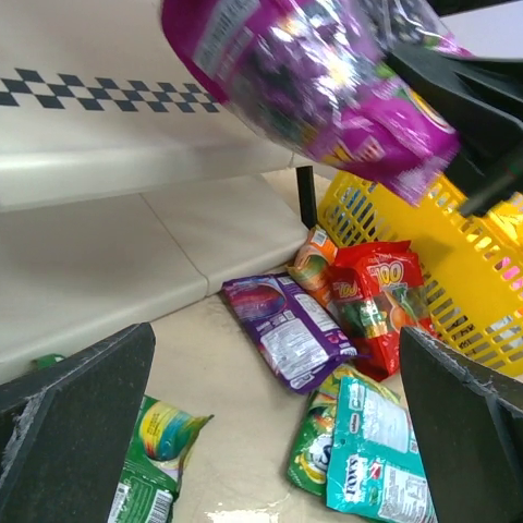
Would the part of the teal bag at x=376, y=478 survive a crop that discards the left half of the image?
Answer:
yes
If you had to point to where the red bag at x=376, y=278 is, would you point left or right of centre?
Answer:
right
